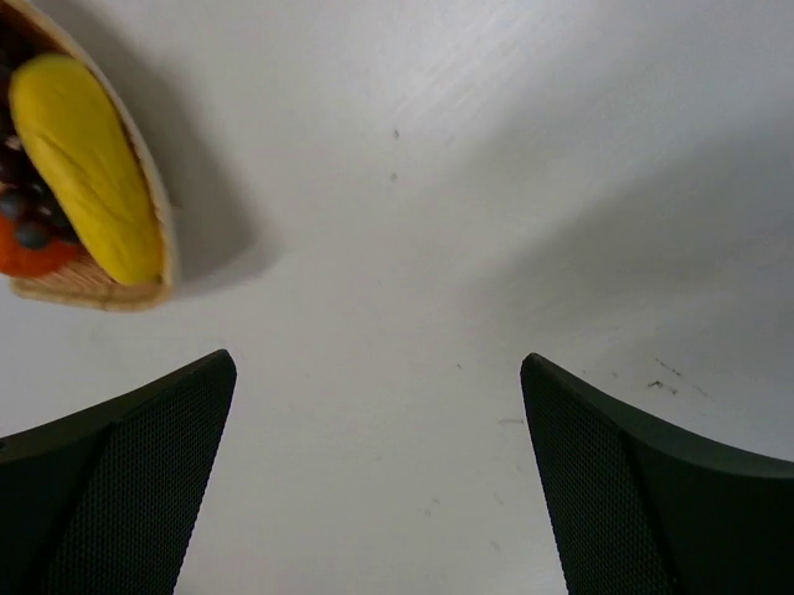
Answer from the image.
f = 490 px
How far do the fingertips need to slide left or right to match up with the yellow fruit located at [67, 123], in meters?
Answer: Left by 0.158 meters
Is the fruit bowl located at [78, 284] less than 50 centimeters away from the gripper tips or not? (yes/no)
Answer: Yes
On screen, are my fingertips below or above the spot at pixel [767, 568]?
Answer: Above
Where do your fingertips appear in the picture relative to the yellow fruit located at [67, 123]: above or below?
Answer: Below
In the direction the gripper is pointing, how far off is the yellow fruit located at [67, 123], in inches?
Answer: 5.4 inches
